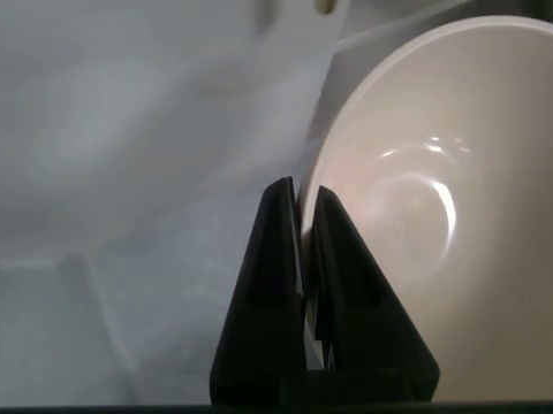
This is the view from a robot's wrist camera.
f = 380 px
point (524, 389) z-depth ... 13.8 centimetres
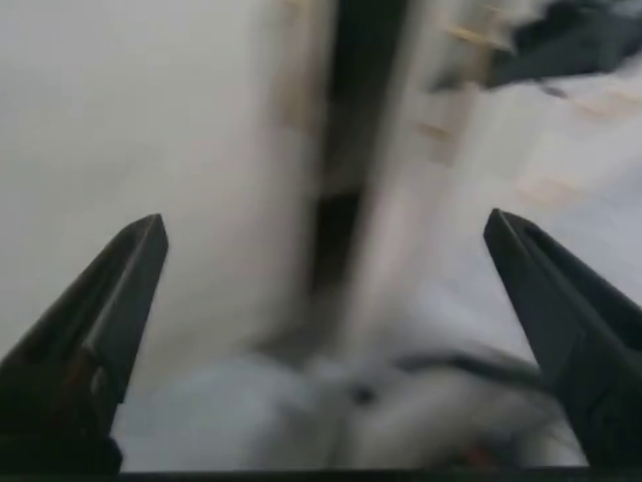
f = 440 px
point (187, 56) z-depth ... 37.5 centimetres
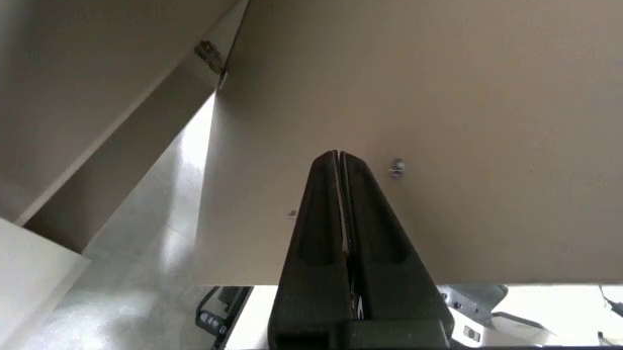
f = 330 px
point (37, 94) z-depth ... 28.4 centimetres
